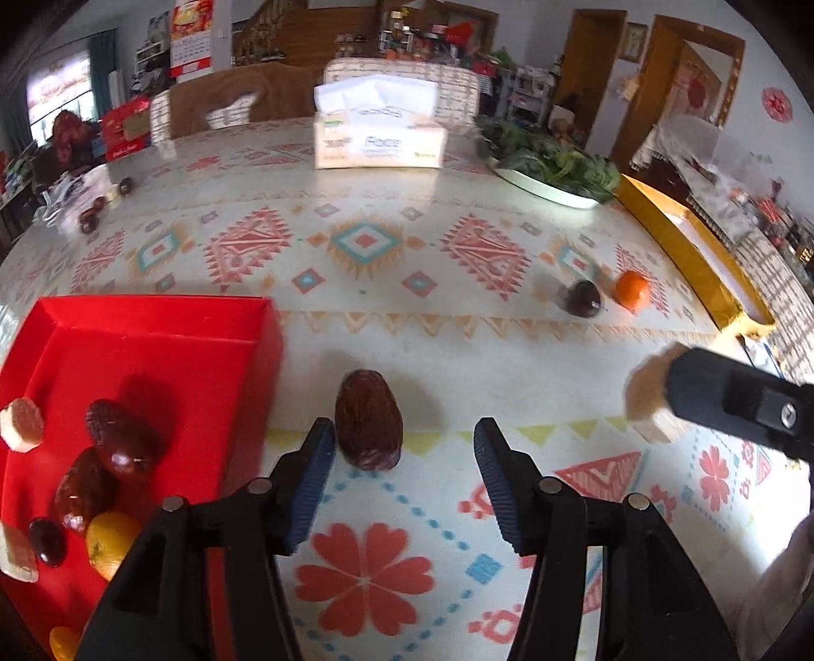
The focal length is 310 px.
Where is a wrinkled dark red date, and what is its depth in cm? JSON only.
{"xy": [366, 416], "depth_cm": 11.8}
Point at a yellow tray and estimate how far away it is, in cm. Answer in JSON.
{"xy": [651, 210], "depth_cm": 32.4}
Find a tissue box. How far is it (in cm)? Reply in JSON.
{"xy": [377, 136], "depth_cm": 27.1}
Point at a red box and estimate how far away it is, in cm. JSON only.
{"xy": [191, 363], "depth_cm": 14.0}
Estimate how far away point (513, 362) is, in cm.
16.9
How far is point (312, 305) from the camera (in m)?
0.177
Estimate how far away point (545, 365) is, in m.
0.170
